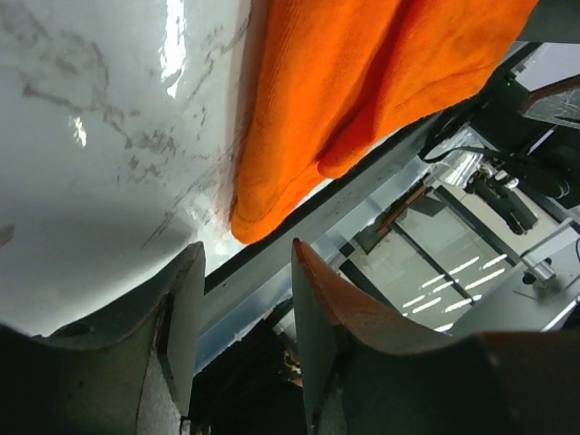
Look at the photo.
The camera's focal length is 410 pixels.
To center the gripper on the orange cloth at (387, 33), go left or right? Right.
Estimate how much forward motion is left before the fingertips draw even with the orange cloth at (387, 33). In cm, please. 2.5 cm.
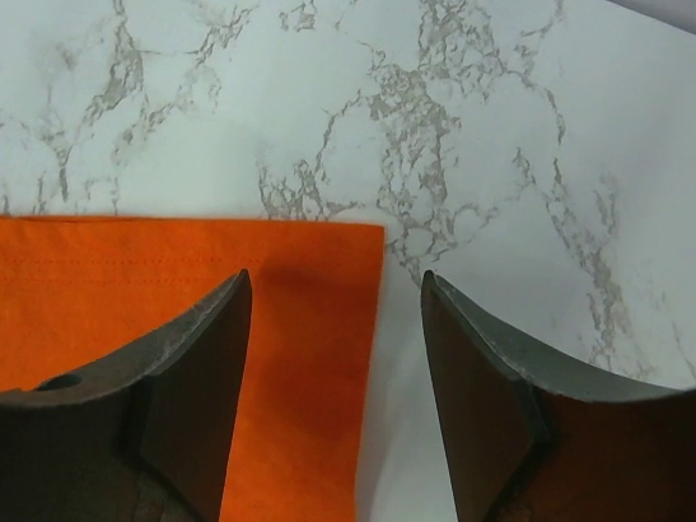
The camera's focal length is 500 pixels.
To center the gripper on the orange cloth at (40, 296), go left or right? Left.
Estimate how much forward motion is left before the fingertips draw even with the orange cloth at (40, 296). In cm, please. 0.7 cm.
